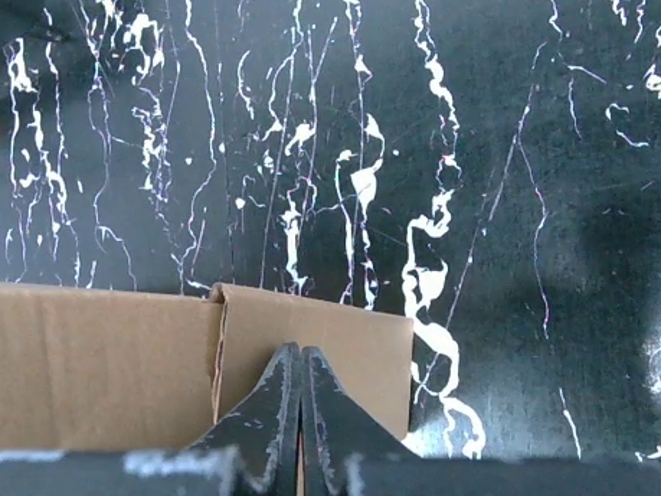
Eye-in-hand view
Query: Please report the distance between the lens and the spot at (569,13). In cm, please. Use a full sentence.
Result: From where the picture was taken, the spot at (569,13) is about 25.6 cm away.
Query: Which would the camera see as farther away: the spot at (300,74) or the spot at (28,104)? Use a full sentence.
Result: Ranking the spot at (300,74) and the spot at (28,104) by depth, the farther comes out as the spot at (28,104).
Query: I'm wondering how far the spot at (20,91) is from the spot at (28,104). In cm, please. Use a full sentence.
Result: The segment joining the spot at (28,104) and the spot at (20,91) has a length of 1.5 cm.
